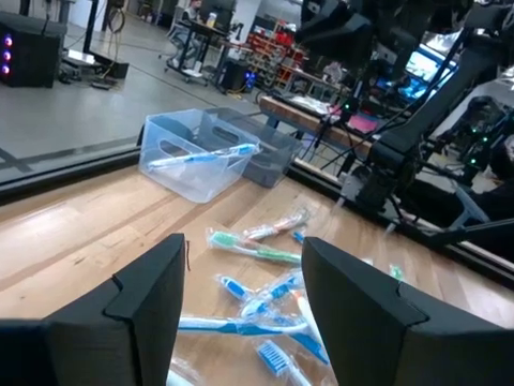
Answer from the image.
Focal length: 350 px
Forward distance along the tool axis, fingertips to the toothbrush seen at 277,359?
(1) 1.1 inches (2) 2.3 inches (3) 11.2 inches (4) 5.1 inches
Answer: (4)
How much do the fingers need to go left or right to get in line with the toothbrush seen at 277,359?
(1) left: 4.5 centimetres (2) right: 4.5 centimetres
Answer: (2)
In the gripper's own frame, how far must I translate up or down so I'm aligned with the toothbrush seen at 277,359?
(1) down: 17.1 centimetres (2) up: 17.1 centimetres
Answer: (1)
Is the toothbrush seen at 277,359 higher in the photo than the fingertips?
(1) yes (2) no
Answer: (2)
